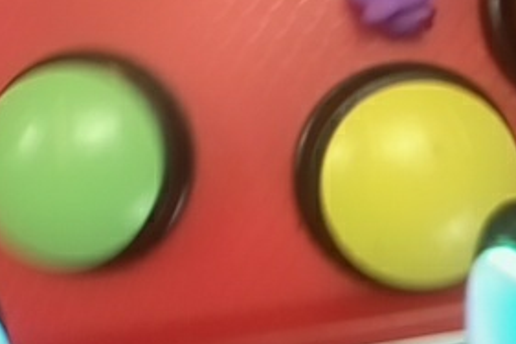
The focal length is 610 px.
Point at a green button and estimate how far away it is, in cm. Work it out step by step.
Location: (70, 148)
Edge pixels: (69, 61), (69, 267)
Size in the image = 267 − 61 = 206 px
Actual size ≈ 7.5 cm
Distance from the camera = focal length × actual size / size in the image = 610 × 7.5 / 206 = 22.2 cm
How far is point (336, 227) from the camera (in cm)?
21.2
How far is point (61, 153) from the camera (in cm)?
21.5
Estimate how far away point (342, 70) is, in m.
0.246
